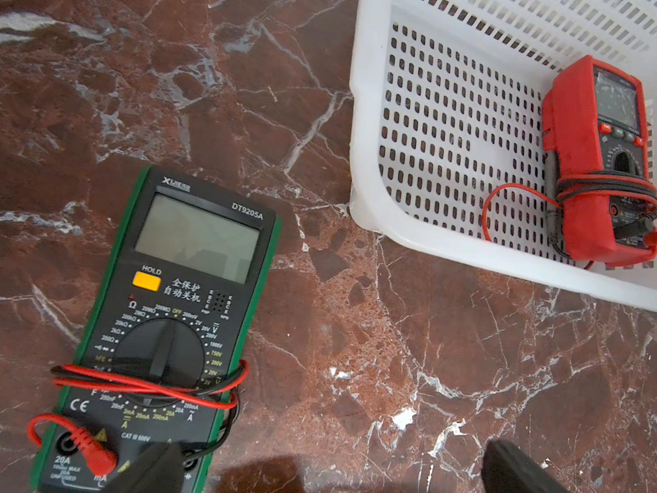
With respect to the gripper tips, the lateral displacement of the red multimeter at (595, 165) is 22.5 centimetres to the right.
The approach-axis offset between the TCP and the basket at (371, 194) is 8.0 centimetres.
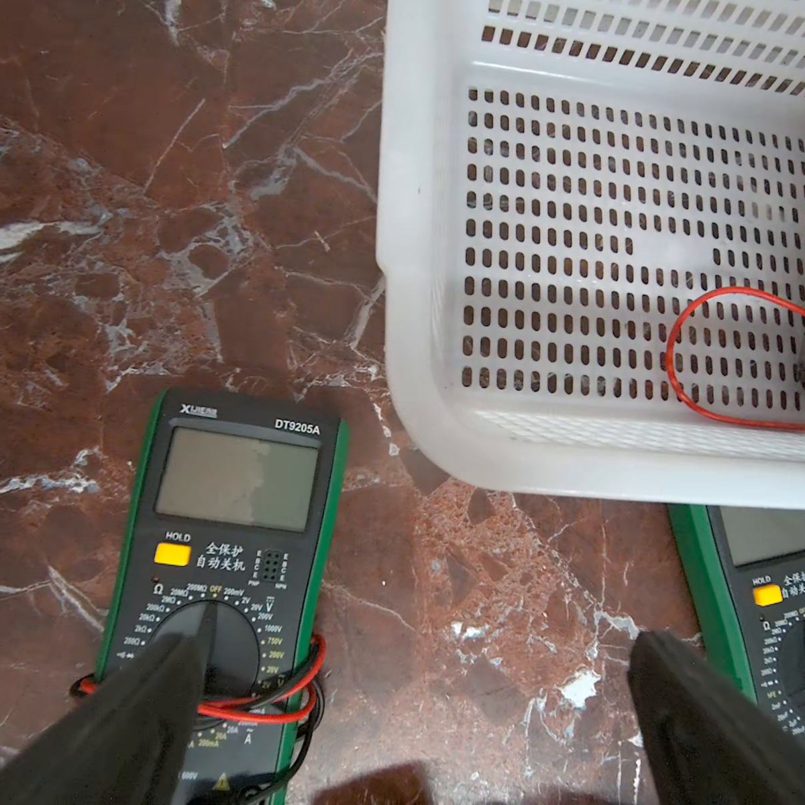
The approach-axis offset between the TCP and the basket at (420, 278) is 7.6 centimetres.
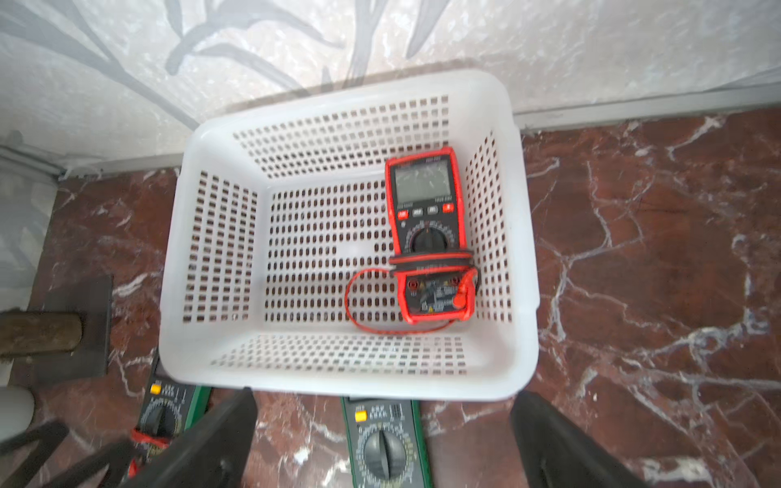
The approach-axis offset between the TCP and the red multimeter at (426, 220) is 20.2 centimetres.
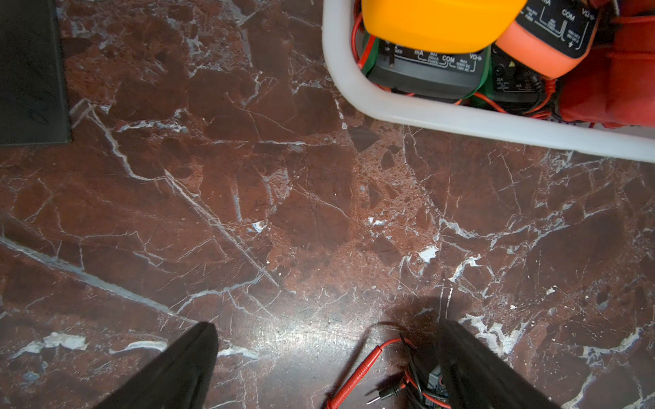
The approach-axis offset between the TCP and the green-edged meter at (425, 72) is 9.4 centimetres.
